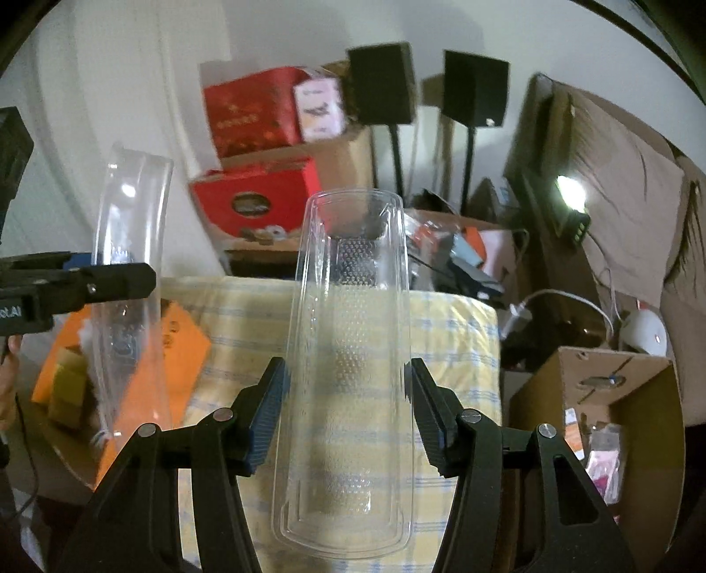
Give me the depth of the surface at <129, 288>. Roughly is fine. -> Approximately 4 in.
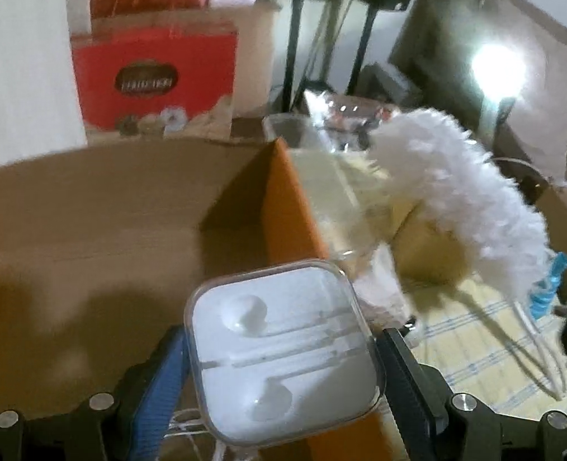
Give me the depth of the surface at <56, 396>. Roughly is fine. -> Approximately 7 in.
